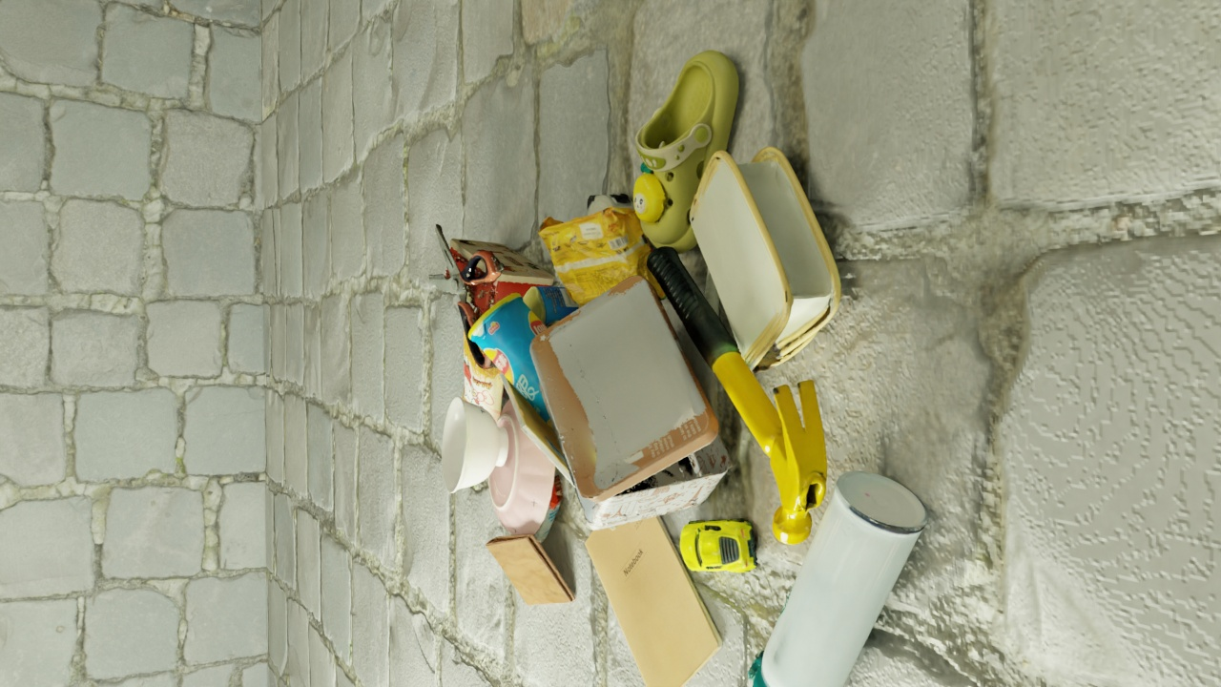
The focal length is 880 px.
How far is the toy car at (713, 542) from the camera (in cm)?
81.1
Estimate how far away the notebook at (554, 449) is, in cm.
93.2
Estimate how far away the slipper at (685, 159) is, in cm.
81.6
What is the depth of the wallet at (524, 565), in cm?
109.7
